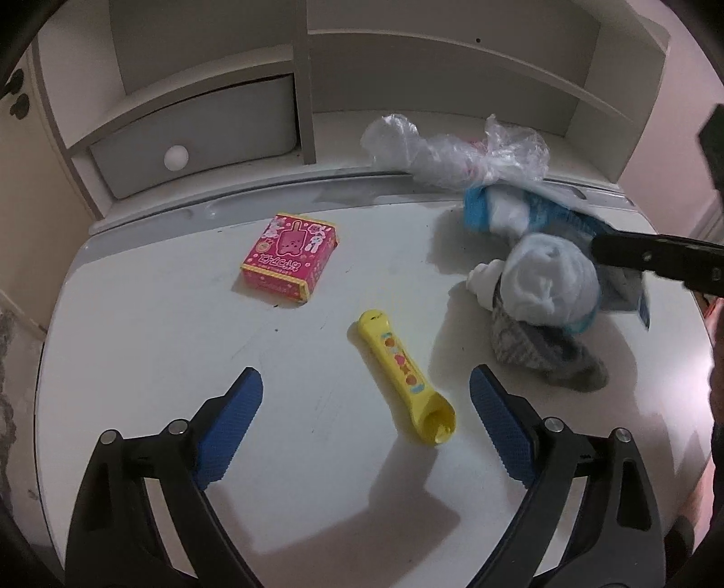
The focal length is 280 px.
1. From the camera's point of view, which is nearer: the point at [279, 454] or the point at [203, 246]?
the point at [279, 454]
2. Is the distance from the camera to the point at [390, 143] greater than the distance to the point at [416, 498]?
yep
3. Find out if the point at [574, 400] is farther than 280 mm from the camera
nope
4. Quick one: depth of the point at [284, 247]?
approximately 157 mm
